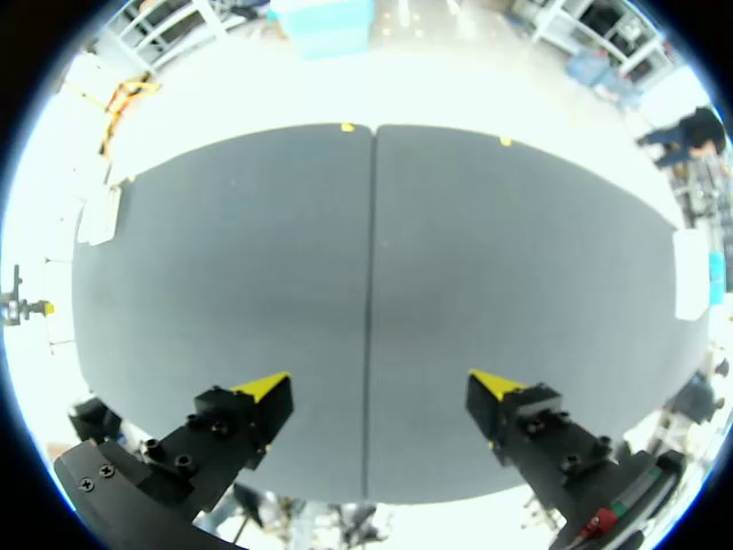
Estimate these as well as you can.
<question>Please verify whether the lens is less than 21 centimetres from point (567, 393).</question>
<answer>no</answer>
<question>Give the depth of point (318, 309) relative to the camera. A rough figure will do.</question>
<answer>33 centimetres</answer>
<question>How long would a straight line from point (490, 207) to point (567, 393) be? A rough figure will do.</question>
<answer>38 centimetres</answer>
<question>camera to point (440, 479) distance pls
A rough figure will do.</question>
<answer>33 centimetres</answer>
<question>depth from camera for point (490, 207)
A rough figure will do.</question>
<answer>33 centimetres</answer>
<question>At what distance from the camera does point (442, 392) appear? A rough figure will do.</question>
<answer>33 centimetres</answer>
